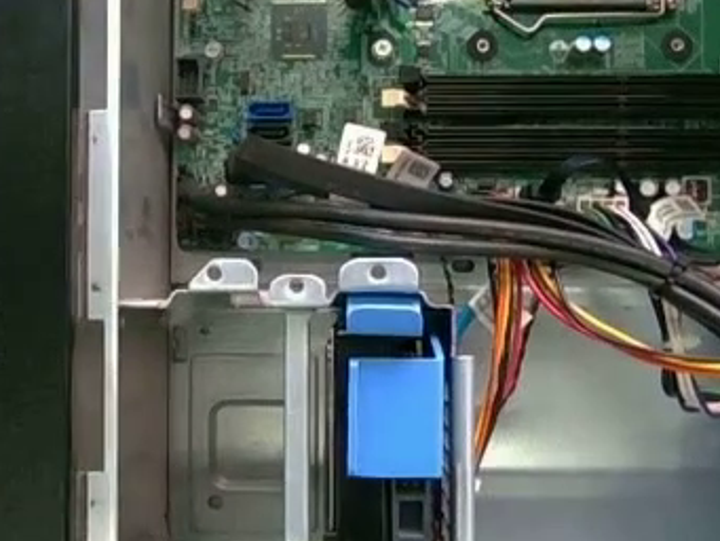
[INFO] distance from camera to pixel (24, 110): 17 centimeters
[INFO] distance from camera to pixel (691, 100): 32 centimeters
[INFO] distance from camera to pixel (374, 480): 19 centimeters
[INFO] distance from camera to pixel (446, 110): 32 centimeters
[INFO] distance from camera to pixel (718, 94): 32 centimeters
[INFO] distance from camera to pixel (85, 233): 17 centimeters
